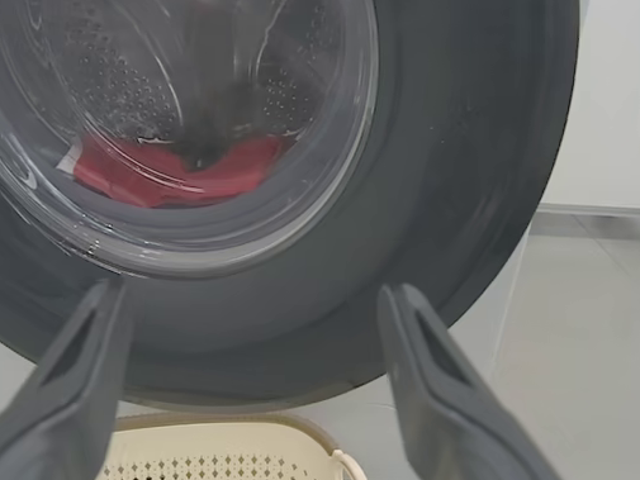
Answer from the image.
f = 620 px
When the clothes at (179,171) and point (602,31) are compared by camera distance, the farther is point (602,31).
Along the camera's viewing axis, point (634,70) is 43 inches out.
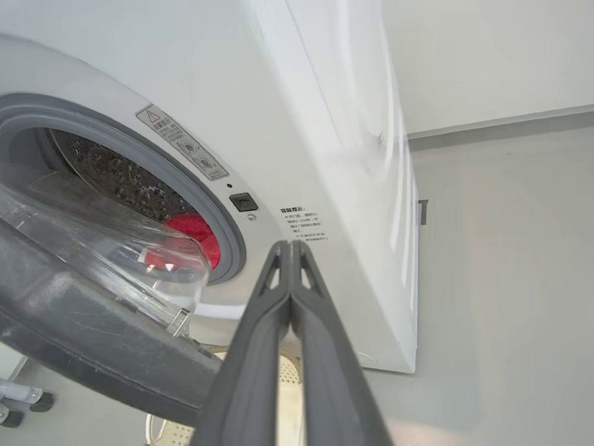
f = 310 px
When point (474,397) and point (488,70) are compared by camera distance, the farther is point (488,70).
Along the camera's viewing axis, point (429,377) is 21 inches out.
